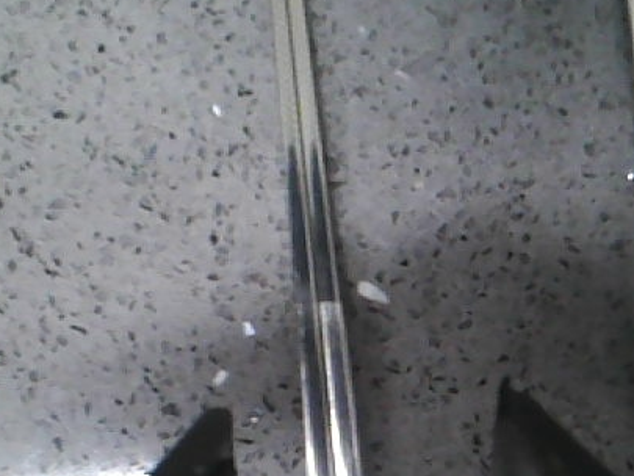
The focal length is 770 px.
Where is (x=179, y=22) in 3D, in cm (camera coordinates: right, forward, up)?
(-3.1, 17.4, 4.8)

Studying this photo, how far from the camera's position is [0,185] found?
0.571 ft

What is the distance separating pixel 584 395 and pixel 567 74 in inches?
2.77

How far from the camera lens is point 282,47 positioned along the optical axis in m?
0.171

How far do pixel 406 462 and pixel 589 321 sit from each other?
0.165 feet

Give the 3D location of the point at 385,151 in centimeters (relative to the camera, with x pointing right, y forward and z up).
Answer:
(1.5, 17.0, 1.9)

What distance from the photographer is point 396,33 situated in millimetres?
172

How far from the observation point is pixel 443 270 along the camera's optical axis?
0.551 feet

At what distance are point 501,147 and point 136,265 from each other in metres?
0.084

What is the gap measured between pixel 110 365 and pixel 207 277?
0.028m

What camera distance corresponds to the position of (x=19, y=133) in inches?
6.87

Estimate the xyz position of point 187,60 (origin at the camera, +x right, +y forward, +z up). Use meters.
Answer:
(-0.029, 0.174, 0.039)

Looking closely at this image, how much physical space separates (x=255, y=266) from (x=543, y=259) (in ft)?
0.207

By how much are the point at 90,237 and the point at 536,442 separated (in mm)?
112

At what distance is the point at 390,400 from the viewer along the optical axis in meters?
0.167

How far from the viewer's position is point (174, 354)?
17.0 cm

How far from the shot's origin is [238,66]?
0.568 ft

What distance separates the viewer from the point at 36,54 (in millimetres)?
175
